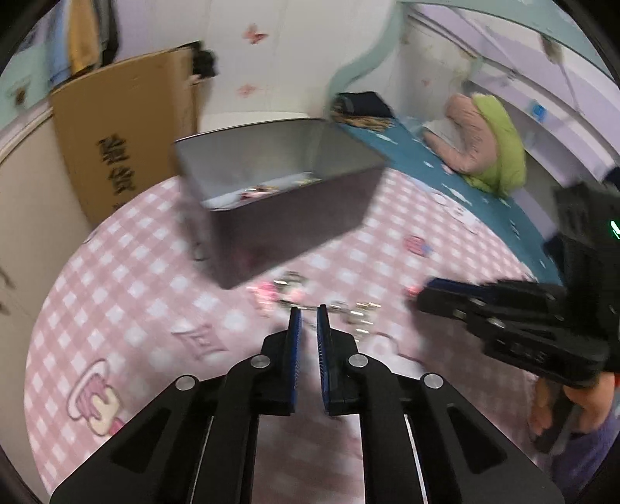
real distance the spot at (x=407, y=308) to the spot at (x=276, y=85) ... 143.6 centimeters
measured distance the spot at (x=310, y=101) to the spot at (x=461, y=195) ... 103.8 centimeters
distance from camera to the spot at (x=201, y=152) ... 15.6 centimeters
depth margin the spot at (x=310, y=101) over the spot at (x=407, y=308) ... 109.7 centimeters
